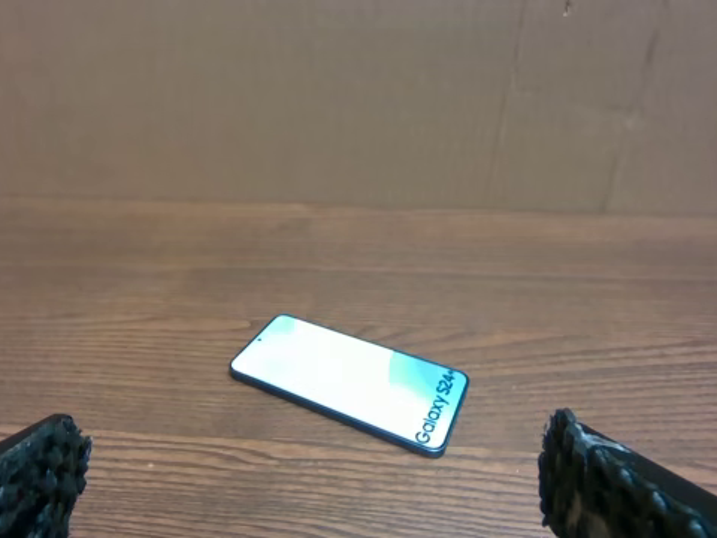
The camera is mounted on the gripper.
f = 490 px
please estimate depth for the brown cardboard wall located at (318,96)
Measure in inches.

22.2 in

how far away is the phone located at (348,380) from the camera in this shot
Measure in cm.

33.9 cm

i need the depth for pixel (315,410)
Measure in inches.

12.7 in

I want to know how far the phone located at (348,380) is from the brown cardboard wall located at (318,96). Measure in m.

0.359 m

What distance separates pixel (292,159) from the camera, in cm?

59.8 cm

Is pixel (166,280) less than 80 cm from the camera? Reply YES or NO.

YES

